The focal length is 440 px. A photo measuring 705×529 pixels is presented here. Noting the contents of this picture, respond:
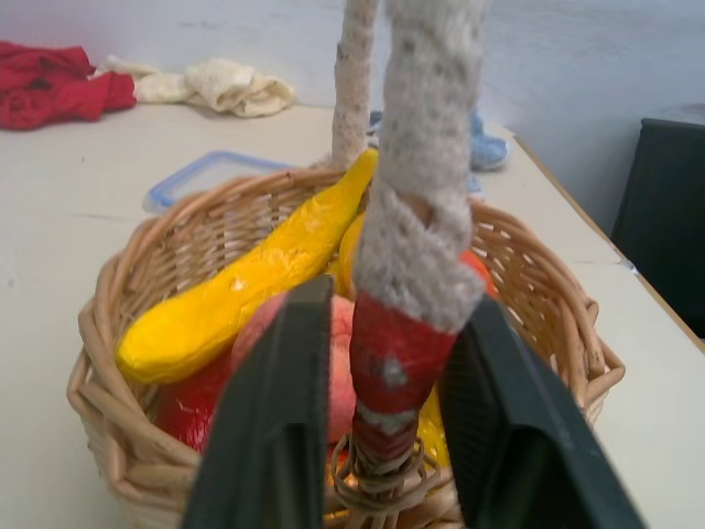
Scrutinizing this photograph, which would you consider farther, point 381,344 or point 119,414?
point 119,414

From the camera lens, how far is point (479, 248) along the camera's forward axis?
238 mm

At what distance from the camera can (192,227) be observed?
0.222 meters

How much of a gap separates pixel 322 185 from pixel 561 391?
8.41 inches

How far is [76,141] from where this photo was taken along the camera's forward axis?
0.495 m

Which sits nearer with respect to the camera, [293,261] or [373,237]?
[373,237]

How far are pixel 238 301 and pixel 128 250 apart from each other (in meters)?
0.051

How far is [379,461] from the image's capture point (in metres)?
0.085

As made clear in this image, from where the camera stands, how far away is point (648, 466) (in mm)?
216

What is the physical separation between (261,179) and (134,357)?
0.126m

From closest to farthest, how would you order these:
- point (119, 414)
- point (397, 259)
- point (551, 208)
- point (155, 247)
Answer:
point (397, 259) → point (119, 414) → point (155, 247) → point (551, 208)

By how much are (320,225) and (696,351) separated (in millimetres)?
274

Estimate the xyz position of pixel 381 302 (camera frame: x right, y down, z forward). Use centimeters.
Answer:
(0.5, 0.6, 6.4)

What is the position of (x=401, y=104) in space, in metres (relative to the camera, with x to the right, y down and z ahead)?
(0.008, -0.022, 0.061)

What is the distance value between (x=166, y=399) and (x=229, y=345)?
32 millimetres

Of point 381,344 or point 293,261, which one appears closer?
point 381,344

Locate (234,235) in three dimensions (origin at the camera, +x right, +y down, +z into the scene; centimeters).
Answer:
(-6.3, -1.6, 24.2)

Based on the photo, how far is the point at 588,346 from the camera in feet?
0.515

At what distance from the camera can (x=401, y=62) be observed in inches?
2.37

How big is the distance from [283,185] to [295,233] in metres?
0.045

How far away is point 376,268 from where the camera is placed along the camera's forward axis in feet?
0.207

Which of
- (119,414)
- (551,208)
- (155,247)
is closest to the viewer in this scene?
(119,414)

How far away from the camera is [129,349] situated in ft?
0.510
